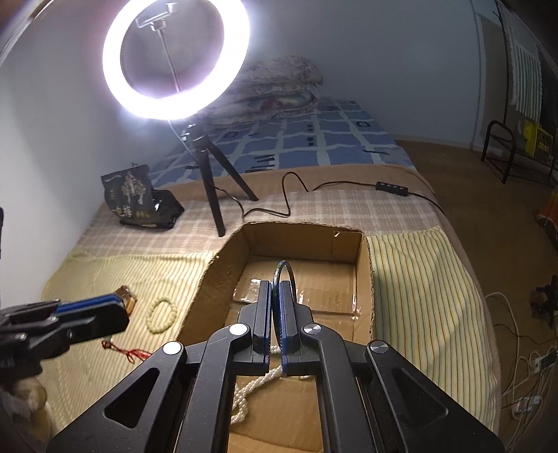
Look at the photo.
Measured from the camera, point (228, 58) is 22 cm away.
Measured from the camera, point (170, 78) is 24 cm away.
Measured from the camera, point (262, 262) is 31 cm away.
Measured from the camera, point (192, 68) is 23 cm away.
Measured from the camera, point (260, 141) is 76 cm away.
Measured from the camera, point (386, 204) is 36 cm away.
